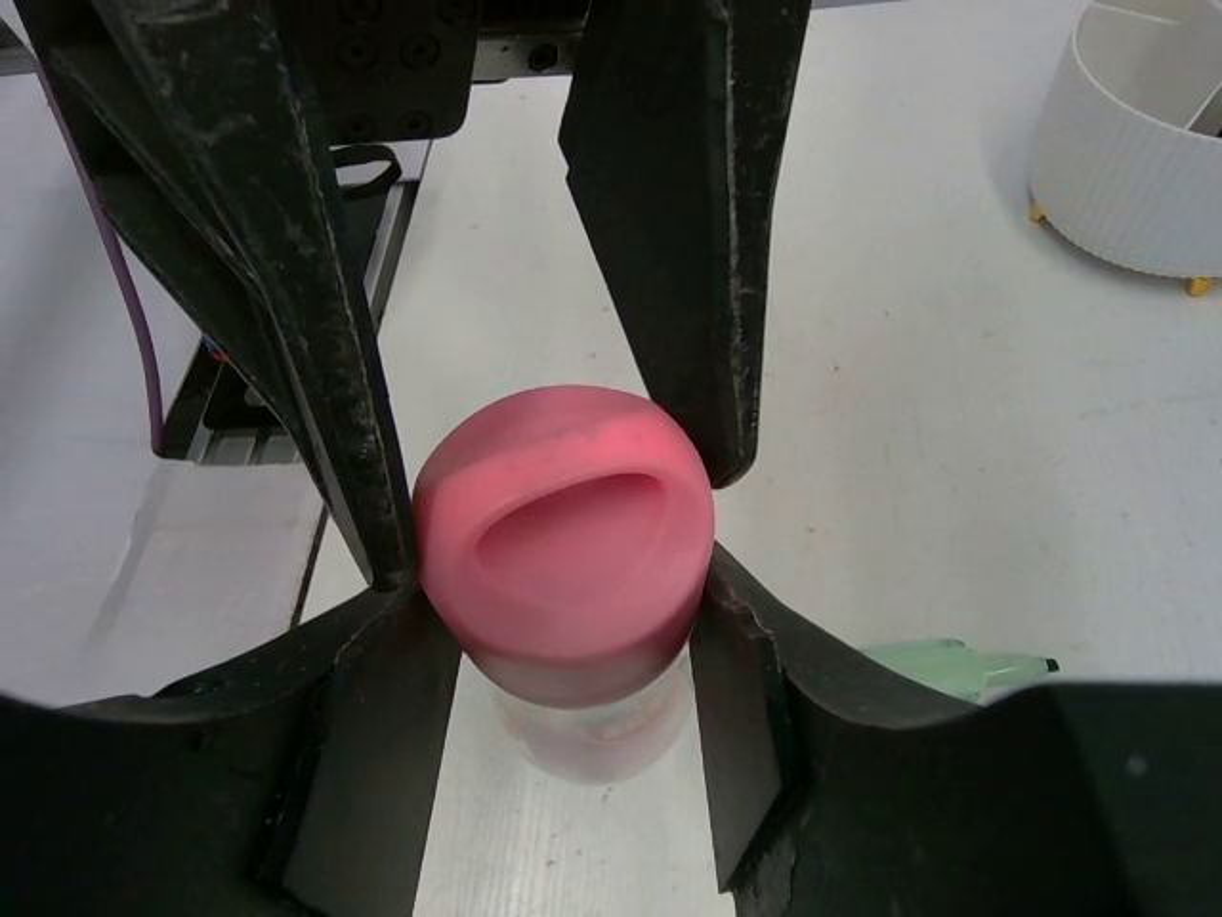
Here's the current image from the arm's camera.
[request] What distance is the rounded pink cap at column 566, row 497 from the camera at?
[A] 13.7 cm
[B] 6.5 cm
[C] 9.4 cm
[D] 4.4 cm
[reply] [C]
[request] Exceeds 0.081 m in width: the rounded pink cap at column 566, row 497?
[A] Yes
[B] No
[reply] [B]
